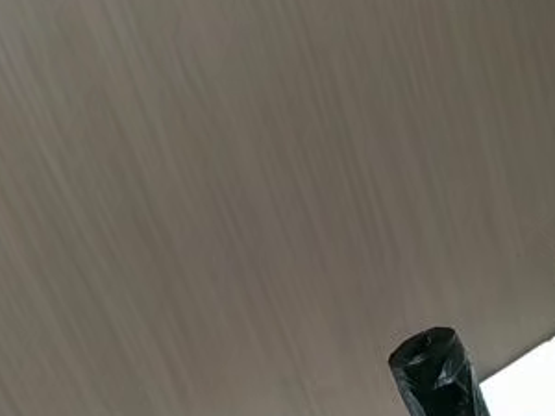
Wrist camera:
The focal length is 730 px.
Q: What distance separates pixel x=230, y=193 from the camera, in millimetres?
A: 549
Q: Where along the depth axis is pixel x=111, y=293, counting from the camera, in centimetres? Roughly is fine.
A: 53
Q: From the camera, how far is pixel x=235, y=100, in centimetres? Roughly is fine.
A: 54
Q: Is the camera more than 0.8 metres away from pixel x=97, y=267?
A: No.
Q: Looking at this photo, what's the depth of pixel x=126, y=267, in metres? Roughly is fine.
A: 0.53
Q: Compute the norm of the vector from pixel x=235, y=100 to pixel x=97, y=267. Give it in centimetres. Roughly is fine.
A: 16
